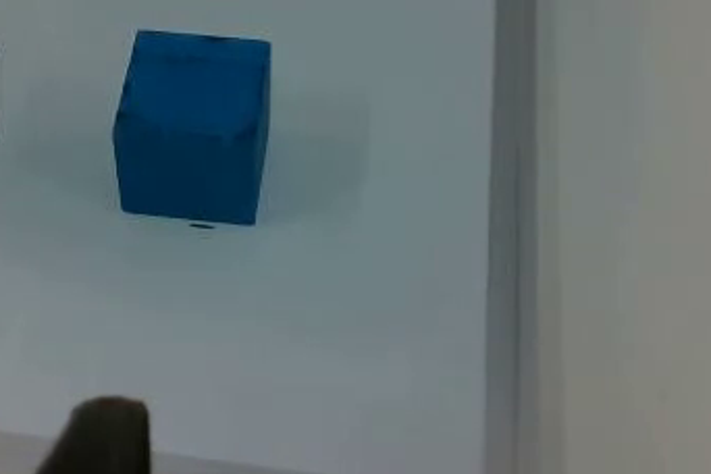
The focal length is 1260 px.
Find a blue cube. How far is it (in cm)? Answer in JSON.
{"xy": [194, 111], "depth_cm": 43.9}
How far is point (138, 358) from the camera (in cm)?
43.7
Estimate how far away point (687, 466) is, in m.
0.408
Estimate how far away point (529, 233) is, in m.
0.465
